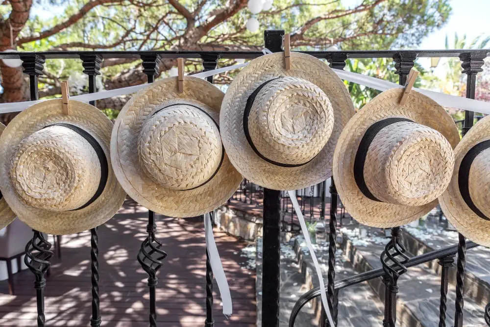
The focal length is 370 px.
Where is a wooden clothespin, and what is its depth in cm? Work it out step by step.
Location: (408, 86)
Opposite edges: (402, 105), (414, 69)
Apparent size = √((414 − 402)² + (105 − 69)²) = 38 px
True size ≈ 7.7 cm
Depth = focal length × true size ÷ apparent size = 370 × 7.7 ÷ 38 = 75.0 cm
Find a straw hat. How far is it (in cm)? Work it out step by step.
Location: (395, 159)
Opposite edges: (360, 221), (428, 98)
Apparent size = √((428 − 360)² + (221 − 98)²) = 141 px
True size ≈ 28.9 cm
Depth = focal length × true size ÷ apparent size = 370 × 28.9 ÷ 141 = 75.8 cm
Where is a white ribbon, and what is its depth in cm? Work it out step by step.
Location: (218, 267)
Opposite edges: (204, 214), (229, 316)
Apparent size = √((229 − 204)² + (316 − 214)²) = 105 px
True size ≈ 24.6 cm
Depth = focal length × true size ÷ apparent size = 370 × 24.6 ÷ 105 = 86.7 cm
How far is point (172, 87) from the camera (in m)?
0.794
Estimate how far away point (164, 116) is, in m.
0.710
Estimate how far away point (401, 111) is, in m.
0.802
